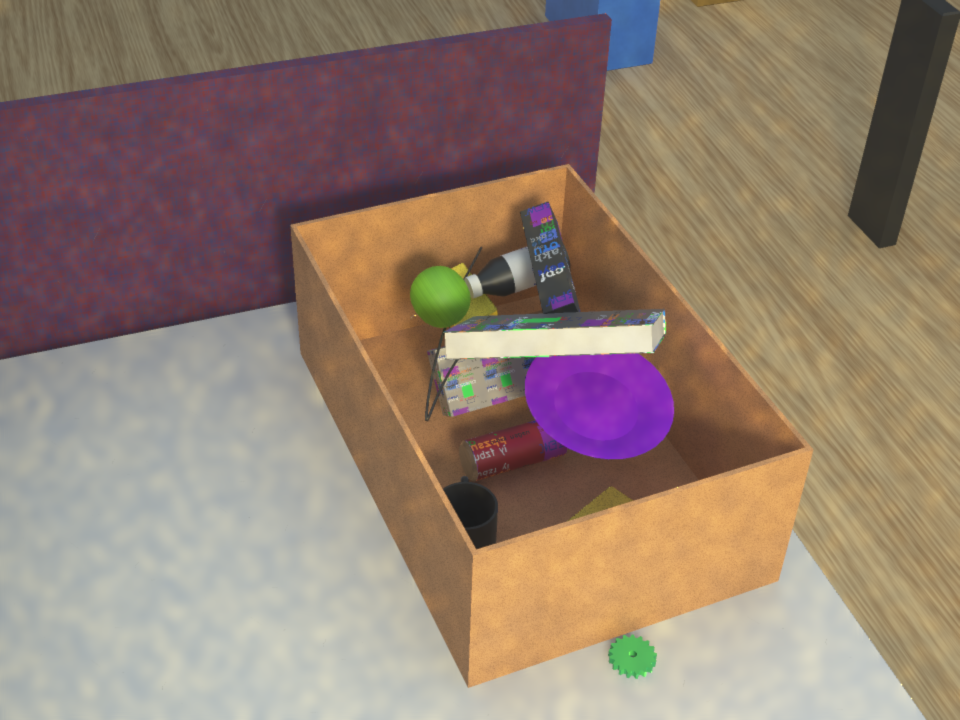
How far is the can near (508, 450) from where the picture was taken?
5.6 ft
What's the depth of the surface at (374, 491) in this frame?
5.5 ft
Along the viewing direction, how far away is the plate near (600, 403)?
5.4 ft
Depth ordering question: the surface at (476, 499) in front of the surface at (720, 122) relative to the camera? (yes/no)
yes
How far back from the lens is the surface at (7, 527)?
5.4 ft
